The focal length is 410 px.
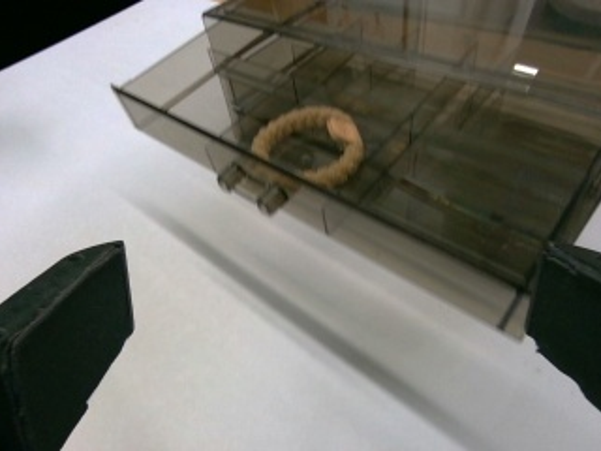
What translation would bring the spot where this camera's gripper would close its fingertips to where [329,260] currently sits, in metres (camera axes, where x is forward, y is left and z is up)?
(0.135, -0.011, -0.015)

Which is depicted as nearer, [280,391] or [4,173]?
[280,391]

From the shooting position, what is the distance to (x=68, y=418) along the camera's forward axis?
0.066 m

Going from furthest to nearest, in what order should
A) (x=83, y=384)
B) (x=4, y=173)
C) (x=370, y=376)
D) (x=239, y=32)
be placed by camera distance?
(x=4, y=173) > (x=239, y=32) > (x=370, y=376) > (x=83, y=384)

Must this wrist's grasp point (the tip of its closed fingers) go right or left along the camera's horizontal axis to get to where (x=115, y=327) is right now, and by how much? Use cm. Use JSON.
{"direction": "left", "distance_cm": 4.3}

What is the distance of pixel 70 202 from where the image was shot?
0.314 m

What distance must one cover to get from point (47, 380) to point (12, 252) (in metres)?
0.280

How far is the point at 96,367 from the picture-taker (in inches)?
2.93

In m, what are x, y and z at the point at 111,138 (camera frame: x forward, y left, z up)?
(0.366, 0.172, 0.079)

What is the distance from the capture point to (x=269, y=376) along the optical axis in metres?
0.205

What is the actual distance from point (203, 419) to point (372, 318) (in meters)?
0.099

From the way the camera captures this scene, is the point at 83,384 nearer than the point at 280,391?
Yes

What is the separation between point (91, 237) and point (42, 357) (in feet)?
0.823

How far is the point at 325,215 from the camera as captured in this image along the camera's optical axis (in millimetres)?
162

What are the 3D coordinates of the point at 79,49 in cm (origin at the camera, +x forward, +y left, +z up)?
(50.7, 28.0, 22.3)

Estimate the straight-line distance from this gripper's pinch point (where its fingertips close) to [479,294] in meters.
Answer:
0.059

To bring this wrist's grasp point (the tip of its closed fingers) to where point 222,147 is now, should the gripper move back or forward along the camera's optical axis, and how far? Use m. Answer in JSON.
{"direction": "forward", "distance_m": 0.066}

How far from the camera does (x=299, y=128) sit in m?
0.216

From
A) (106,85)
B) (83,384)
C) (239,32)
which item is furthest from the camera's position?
(106,85)

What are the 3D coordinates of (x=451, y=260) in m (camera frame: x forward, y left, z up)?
(0.133, -0.049, -0.011)

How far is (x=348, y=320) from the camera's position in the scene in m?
0.220

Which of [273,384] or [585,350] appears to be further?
[273,384]

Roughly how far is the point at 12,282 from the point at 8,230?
0.187 feet

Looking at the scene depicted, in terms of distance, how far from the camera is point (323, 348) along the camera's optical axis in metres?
0.211

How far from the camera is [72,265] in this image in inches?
2.97

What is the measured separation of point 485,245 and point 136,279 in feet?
0.679

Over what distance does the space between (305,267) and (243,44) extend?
0.470ft
